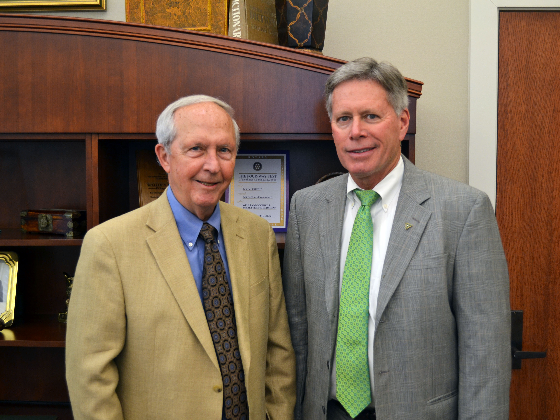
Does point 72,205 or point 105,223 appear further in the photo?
point 72,205

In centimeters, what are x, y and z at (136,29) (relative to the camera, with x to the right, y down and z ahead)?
(-54, -67, 160)

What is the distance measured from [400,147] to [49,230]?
1.43 meters

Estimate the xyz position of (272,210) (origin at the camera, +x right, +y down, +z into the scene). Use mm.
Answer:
(-34, 4, 1896)

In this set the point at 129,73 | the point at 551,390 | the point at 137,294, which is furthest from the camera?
the point at 551,390

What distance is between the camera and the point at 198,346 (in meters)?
1.19

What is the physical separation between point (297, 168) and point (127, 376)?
1148 mm

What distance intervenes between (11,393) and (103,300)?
53.7 inches

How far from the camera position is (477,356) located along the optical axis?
3.94ft

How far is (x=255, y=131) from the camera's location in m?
1.63

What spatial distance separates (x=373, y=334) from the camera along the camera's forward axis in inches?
48.3

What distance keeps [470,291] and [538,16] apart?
138 cm

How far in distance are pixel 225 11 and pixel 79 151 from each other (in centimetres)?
94

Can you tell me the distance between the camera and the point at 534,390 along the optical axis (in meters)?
1.90

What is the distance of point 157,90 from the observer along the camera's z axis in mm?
1612

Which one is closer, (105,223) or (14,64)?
(105,223)

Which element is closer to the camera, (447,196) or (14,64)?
(447,196)

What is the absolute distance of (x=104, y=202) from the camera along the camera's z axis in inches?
67.7

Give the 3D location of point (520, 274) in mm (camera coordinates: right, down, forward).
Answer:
(1061, 282, 1888)

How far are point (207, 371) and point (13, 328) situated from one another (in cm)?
112

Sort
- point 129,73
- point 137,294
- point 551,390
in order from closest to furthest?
point 137,294 → point 129,73 → point 551,390

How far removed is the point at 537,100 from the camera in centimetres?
186

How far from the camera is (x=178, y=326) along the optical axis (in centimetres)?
118
